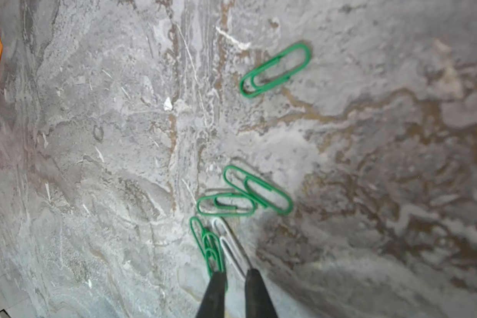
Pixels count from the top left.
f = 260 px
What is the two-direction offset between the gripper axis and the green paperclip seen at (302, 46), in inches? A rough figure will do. The move is 1 in to the right and 3 in up.
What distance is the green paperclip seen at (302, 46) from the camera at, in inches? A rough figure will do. 3 in.
